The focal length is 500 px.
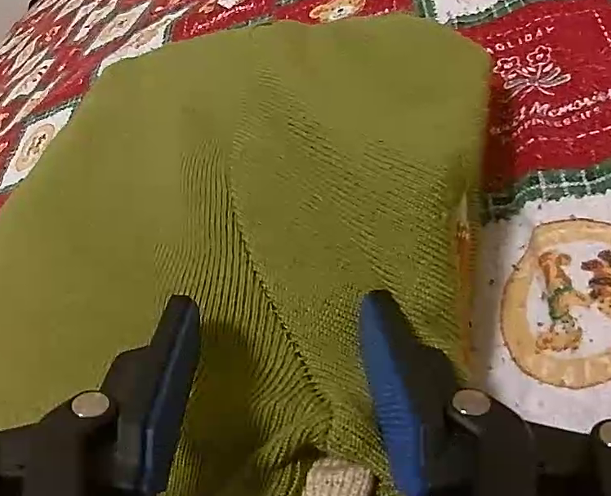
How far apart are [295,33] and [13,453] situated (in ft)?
0.590

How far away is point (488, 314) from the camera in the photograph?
13.3 cm

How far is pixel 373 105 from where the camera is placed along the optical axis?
158 mm

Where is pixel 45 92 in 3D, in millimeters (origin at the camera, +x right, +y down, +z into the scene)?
(-293, -169, 491)

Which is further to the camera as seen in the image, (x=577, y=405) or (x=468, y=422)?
(x=577, y=405)

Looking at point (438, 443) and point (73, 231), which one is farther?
point (73, 231)

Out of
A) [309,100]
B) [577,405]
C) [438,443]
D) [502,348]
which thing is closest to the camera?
[438,443]

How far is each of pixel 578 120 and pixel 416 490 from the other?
139 mm

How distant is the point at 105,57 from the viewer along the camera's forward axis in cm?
43.1

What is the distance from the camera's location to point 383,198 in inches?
5.35

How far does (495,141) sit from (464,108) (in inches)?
0.90

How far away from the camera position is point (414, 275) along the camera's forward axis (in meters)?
0.125

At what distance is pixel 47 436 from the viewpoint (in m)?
0.068

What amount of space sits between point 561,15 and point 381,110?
10.7 centimetres

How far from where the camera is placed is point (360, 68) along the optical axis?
17.0cm

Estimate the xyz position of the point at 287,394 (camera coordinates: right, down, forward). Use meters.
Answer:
(-0.004, 0.035, 0.118)

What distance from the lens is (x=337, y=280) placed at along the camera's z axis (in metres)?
0.130
